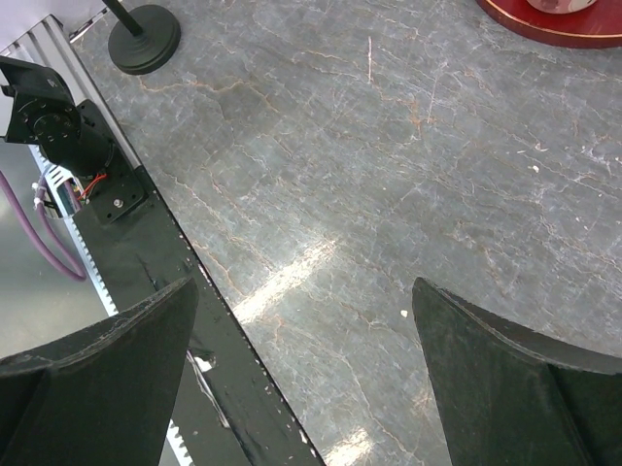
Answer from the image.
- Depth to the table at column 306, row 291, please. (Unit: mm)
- Around 411 mm.
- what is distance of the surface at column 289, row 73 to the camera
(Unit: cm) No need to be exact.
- Around 49 cm.
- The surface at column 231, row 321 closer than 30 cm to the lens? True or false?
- False.
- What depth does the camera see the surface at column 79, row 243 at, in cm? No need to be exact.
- Around 49 cm.
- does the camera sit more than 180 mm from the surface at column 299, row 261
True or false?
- True.
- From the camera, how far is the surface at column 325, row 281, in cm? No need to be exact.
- Around 41 cm.
